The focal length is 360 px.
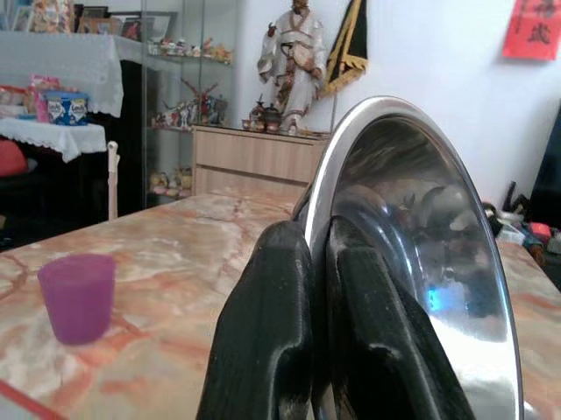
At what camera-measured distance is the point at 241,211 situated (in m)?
0.91

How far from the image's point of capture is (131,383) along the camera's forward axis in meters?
0.33

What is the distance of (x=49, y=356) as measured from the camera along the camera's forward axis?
0.36 m

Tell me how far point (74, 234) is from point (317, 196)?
27.30 inches

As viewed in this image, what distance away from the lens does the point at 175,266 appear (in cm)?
57.3

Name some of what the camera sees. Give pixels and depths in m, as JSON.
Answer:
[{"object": "purple cup", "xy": [80, 298], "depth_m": 0.354}]

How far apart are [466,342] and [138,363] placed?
308mm

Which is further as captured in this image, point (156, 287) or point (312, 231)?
point (156, 287)

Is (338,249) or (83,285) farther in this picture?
(83,285)

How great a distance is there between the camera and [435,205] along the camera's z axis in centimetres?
20.5

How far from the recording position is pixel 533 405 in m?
0.36

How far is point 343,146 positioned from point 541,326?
0.58 m

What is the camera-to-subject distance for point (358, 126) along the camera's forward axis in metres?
0.11

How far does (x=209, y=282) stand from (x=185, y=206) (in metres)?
0.41

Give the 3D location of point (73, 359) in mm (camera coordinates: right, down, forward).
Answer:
(-214, 149, 358)

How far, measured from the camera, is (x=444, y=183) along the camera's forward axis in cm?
19.8

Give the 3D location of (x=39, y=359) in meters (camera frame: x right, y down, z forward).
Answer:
(-0.246, 0.147, 0.354)

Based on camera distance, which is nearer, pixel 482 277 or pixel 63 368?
pixel 482 277
